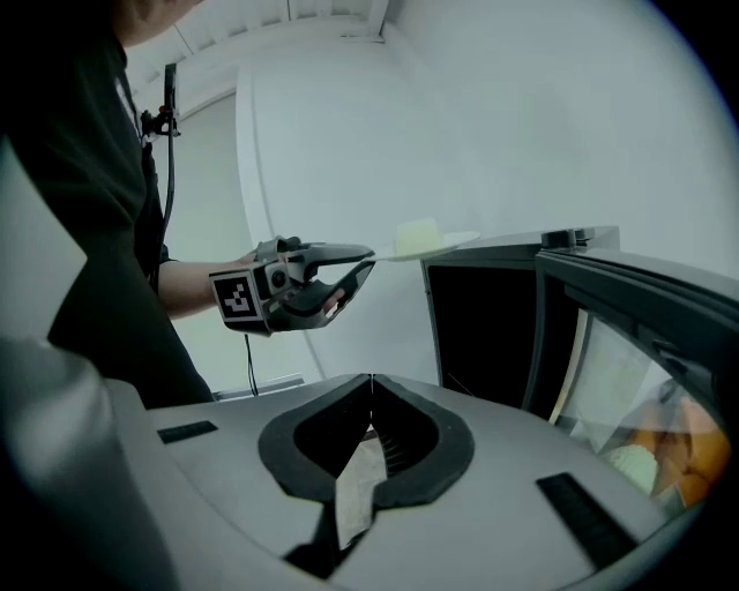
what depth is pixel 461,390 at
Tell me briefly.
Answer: 0.453 metres, roughly.
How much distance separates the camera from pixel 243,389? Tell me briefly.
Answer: Pixel 243,389 sits about 1.086 metres away.
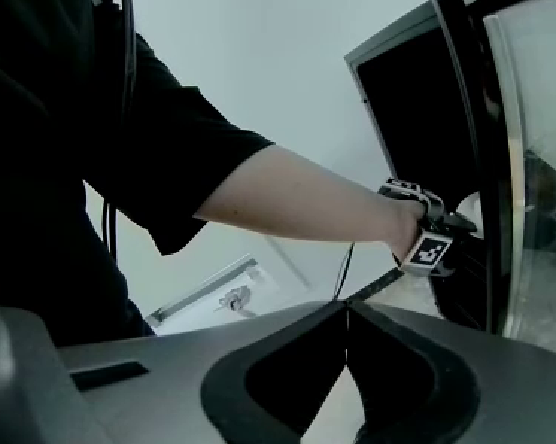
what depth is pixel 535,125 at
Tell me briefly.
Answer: 0.082 metres, roughly.
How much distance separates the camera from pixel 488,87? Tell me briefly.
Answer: Pixel 488,87 sits about 0.102 metres away.
